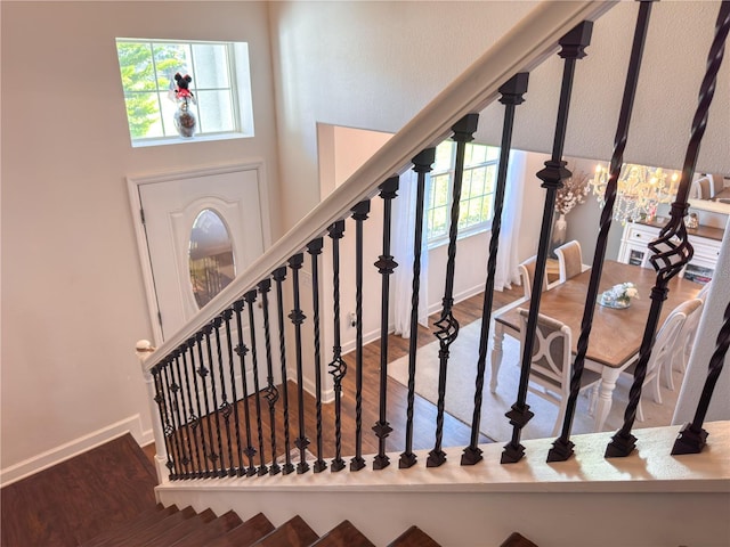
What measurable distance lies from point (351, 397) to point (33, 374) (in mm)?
2363

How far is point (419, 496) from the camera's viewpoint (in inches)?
43.4

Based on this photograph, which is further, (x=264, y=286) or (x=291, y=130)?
(x=291, y=130)

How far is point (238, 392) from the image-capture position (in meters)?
4.48

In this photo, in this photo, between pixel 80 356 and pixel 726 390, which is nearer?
pixel 726 390

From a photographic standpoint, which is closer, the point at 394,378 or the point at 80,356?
the point at 80,356

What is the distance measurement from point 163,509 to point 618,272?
409 centimetres

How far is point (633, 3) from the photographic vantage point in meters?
1.81

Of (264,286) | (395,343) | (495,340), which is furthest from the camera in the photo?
(395,343)

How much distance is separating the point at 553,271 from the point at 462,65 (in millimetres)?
4227

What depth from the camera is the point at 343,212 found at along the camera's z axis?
1094mm

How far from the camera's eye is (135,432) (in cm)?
383

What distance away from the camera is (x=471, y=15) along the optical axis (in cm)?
229

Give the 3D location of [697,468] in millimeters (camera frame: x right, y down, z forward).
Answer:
(472, 277, 702)

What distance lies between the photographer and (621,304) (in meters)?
3.85

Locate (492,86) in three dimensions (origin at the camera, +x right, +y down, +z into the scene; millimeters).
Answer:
(190, -280, 739)

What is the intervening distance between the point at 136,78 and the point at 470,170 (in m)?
3.60

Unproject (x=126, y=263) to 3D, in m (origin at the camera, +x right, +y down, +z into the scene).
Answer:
(-1.67, -0.07, 3.46)

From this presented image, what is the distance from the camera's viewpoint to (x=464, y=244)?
5965 millimetres

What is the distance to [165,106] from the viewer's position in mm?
3543

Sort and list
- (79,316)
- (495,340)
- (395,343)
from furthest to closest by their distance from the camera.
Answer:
(395,343)
(495,340)
(79,316)

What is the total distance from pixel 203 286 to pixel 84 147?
1.35m

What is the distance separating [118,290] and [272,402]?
2289 mm
